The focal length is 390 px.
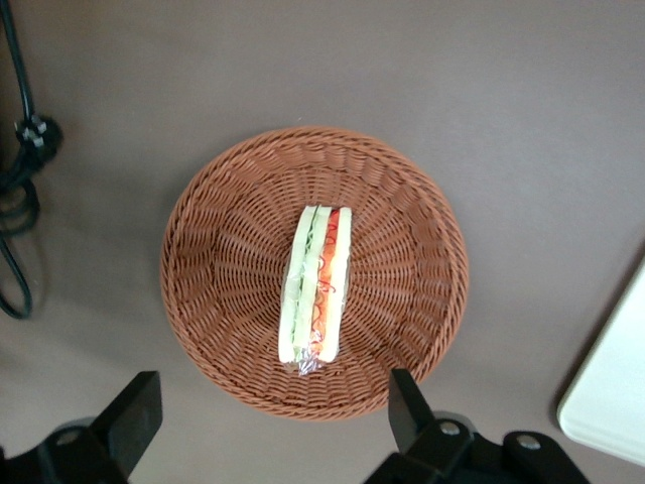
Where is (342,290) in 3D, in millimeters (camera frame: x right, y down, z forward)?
(14, 37, 332)

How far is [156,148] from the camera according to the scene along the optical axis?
40.4 cm

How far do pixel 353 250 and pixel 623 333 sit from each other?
308 mm

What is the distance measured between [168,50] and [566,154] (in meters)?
0.407

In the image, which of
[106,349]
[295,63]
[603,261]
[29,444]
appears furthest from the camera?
[29,444]

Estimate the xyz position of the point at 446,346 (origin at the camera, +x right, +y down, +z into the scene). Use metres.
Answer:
(0.117, 0.096, 0.377)

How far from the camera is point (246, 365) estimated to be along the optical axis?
41.9 cm

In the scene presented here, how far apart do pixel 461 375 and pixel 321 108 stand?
1.085ft

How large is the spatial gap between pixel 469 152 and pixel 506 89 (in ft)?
0.221

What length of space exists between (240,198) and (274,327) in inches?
5.72

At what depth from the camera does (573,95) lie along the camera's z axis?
374mm

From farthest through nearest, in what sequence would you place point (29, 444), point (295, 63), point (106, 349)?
point (29, 444)
point (106, 349)
point (295, 63)

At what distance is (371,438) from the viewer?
0.469 m

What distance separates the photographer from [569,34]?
363 millimetres

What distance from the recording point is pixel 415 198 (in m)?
0.357

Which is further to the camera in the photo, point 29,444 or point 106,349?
point 29,444

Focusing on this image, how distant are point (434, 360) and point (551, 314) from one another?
152mm

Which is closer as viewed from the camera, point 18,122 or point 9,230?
point 18,122

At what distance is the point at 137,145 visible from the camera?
0.404m

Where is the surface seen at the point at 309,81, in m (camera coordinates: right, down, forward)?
(-0.015, -0.163, 0.382)

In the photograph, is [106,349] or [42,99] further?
[106,349]

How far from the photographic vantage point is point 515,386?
44.5cm

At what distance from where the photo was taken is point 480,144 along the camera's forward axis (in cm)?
38.8
